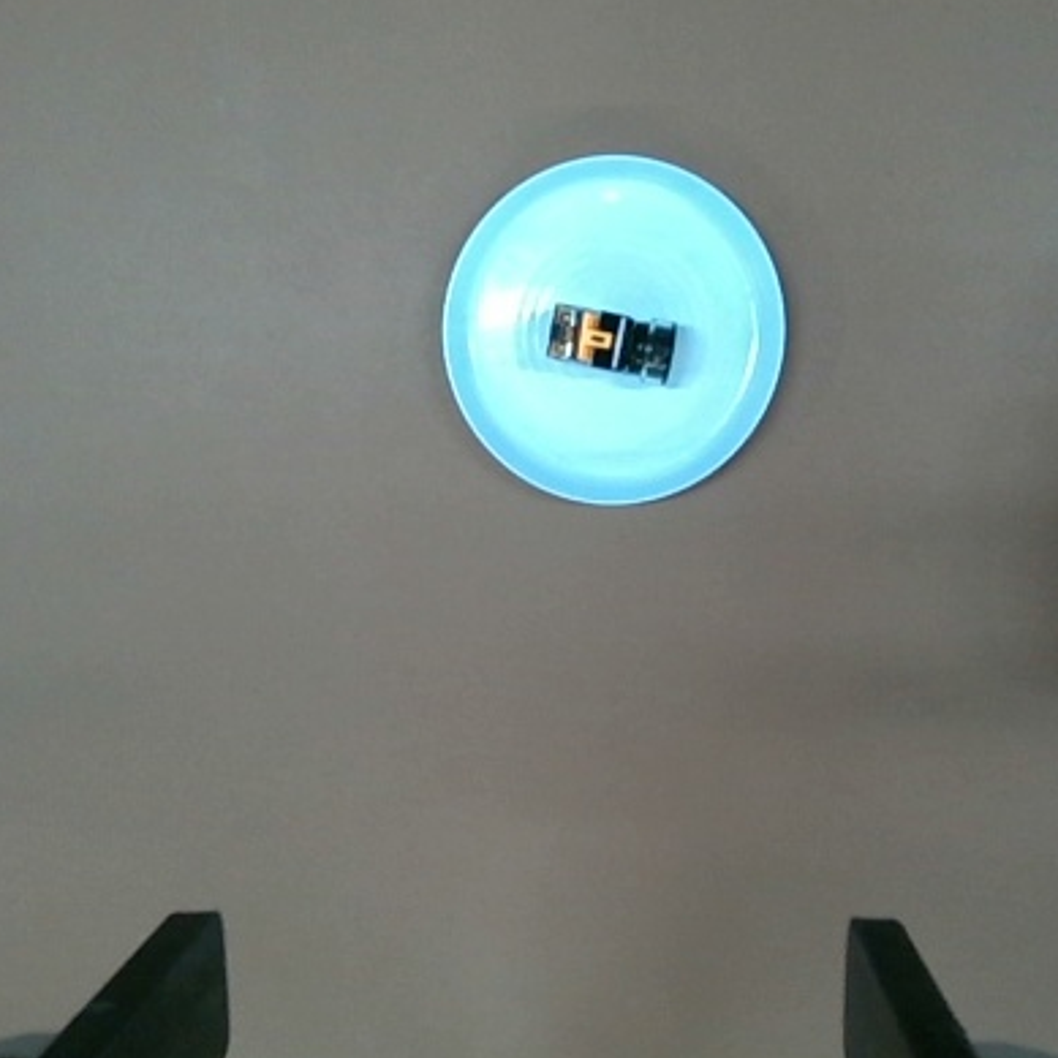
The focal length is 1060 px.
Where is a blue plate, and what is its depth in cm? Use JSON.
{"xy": [632, 237], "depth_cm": 57.1}
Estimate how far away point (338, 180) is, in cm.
58.0
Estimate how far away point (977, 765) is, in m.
0.618
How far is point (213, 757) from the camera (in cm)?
64.7
